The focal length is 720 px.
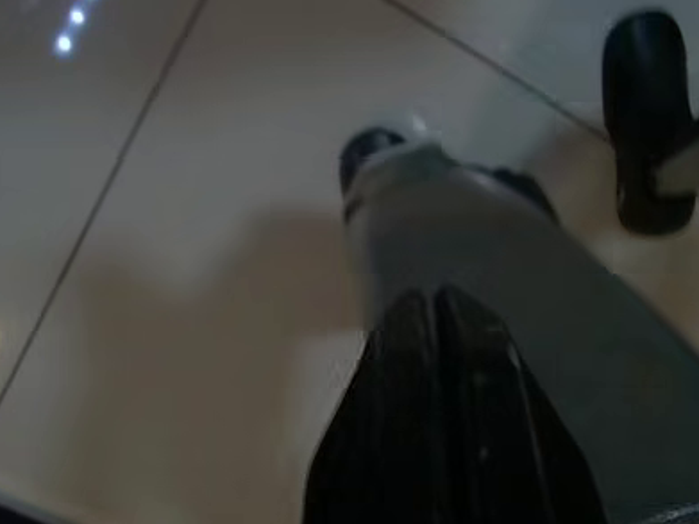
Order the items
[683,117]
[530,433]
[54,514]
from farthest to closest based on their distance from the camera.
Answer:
[54,514] → [683,117] → [530,433]

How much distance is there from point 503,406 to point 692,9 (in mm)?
628

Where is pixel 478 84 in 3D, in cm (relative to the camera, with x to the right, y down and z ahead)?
(11.1, -15.2, 60.6)

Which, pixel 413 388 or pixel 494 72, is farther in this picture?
pixel 494 72

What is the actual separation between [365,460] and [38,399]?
2.178 feet

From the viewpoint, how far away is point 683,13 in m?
0.592

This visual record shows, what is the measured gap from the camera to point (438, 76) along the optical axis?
0.603 metres

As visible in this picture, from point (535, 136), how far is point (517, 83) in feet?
0.162

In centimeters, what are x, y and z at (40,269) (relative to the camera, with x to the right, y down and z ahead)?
(-27.1, 0.6, 63.9)

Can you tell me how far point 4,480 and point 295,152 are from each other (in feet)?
1.339

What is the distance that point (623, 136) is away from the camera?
0.598 m

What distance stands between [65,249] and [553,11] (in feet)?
1.537

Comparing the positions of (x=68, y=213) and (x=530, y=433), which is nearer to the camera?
(x=530, y=433)

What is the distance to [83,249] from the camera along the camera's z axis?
2.090 feet

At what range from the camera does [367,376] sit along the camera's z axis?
0.088 meters

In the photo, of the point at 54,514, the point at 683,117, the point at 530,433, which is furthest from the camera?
the point at 54,514

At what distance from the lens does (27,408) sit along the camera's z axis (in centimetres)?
66.7

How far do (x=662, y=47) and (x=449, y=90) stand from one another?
7.04 inches

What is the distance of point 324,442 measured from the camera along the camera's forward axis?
8.4 centimetres

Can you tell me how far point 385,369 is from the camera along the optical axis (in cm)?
8.7

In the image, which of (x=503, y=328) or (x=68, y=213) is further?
(x=68, y=213)

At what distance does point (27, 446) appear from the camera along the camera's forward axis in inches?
26.54

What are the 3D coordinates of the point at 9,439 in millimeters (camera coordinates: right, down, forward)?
(-311, 163, 671)
